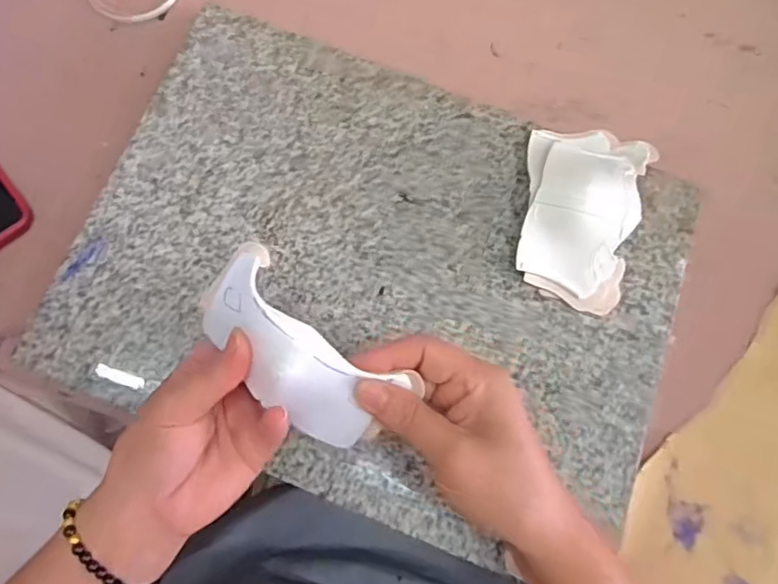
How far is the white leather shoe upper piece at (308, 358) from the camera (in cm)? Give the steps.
Endpoints: (208, 289), (377, 431)
Real size ≈ 11.3 cm
Apparent size = sqrt((377 - 208)^2 + (431 - 289)^2) = 221 px
Focal length ≈ 610 px
Distance = focal length * real size / apparent size = 610 * 11.3 / 221 = 31.2 cm
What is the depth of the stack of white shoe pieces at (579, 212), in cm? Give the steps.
Endpoints: (599, 130), (553, 297)
Real size ≈ 11.6 cm
Apparent size = sqrt((599 - 553)^2 + (297 - 130)^2) = 173 px
Distance = focal length * real size / apparent size = 610 * 11.6 / 173 = 40.9 cm
